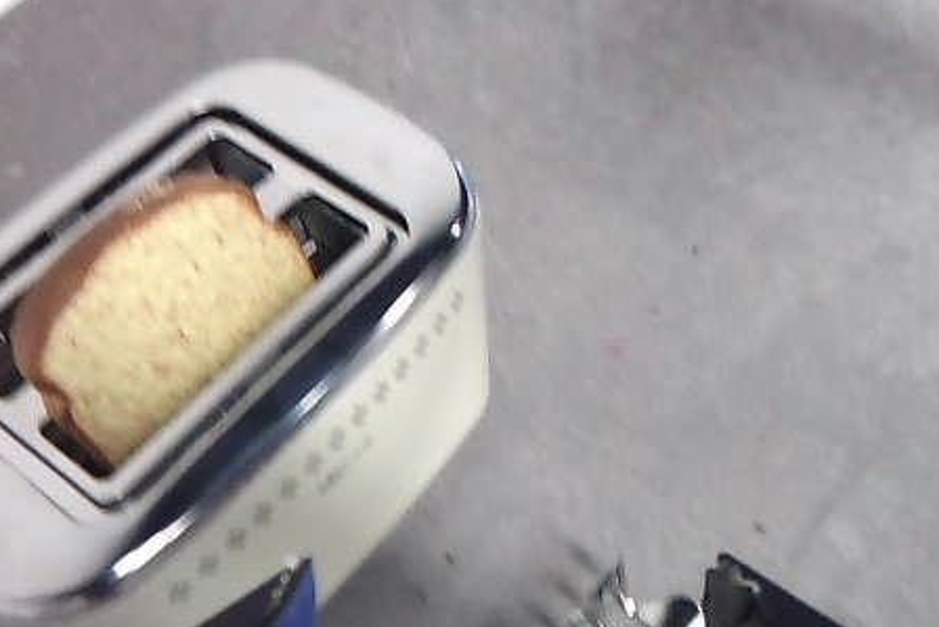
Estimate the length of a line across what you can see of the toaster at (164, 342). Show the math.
Real span ≈ 21.5 cm
Edge pixels: (38, 199), (358, 563)
Span in the image = √((358 - 38)² + (563 - 199)²) = 485 px
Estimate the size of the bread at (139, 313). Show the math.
Real span ≈ 10.1 cm
Edge pixels: (45, 403), (256, 203)
Span in the image = √((256 - 45)² + (403 - 203)²) = 291 px
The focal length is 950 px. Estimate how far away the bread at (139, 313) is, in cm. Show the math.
Distance from the camera = focal length × real span / span in the image = 950 × 10.1 / 291 = 33.0 cm
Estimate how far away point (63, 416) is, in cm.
33.1
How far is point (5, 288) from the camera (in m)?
0.377
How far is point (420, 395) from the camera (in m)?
0.426
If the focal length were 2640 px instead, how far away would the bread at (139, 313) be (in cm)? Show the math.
Distance from the camera = focal length × real span / span in the image = 2640 × 10.1 / 291 = 91.6 cm
